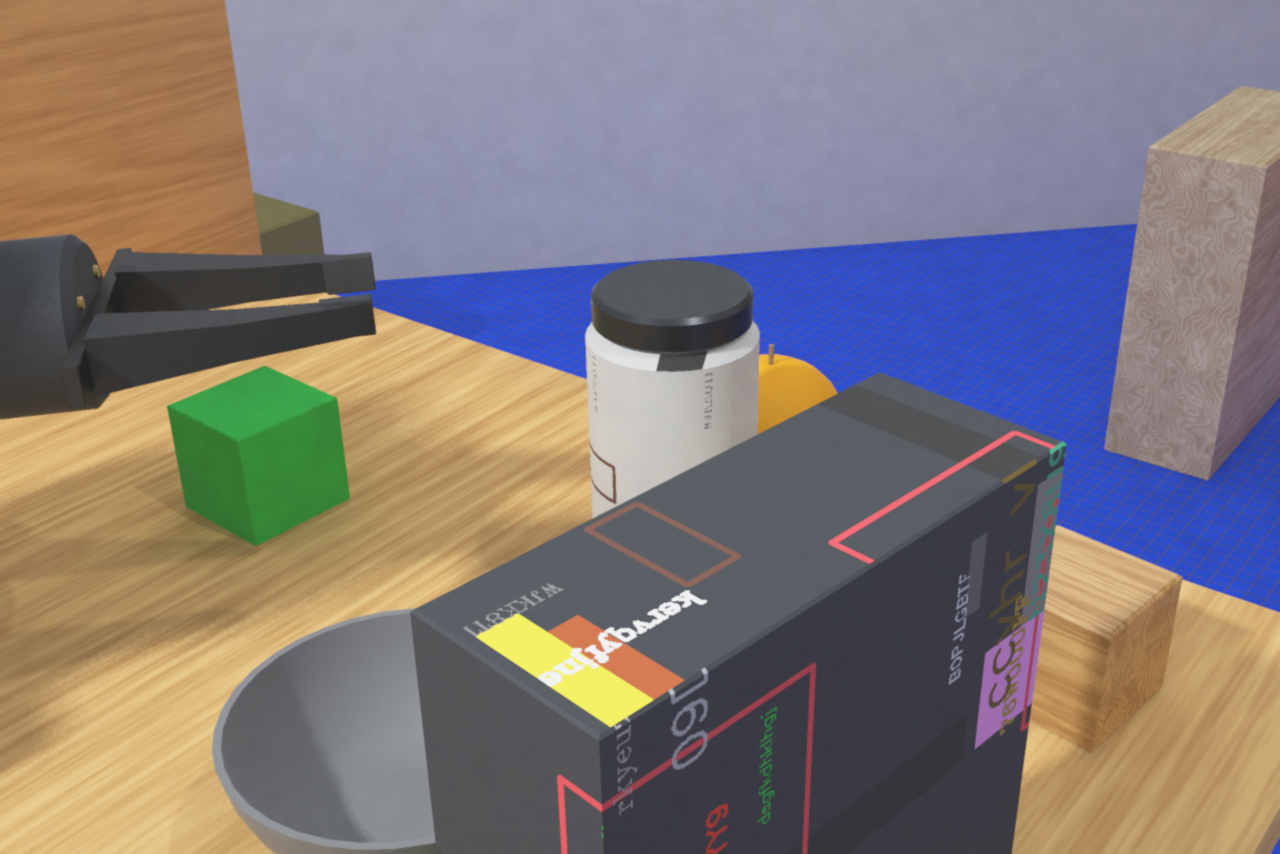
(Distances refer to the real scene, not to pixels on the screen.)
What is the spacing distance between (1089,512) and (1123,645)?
1.902 metres

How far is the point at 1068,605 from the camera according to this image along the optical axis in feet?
1.834

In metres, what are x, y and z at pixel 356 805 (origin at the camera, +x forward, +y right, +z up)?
(0.544, -0.104, -0.139)

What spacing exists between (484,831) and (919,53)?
312.4 cm

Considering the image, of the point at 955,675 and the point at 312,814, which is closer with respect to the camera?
the point at 955,675

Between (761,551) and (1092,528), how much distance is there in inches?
83.43

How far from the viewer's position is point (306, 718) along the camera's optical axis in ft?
1.829

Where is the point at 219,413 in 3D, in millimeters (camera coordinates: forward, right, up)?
(707, -200, 6)

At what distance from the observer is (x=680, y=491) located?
35.8cm

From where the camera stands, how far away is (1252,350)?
8.024 feet

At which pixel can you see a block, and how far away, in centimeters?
(1100, 638), 54.5 centimeters

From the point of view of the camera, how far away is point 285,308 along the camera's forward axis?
1.749 feet

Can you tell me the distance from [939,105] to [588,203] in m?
0.814

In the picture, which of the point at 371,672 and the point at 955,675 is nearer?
the point at 955,675

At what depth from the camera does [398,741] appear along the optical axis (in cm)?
57.0

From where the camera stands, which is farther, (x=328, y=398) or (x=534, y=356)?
(x=534, y=356)

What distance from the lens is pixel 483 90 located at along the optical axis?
313.6cm

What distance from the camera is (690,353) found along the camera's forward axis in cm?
57.4
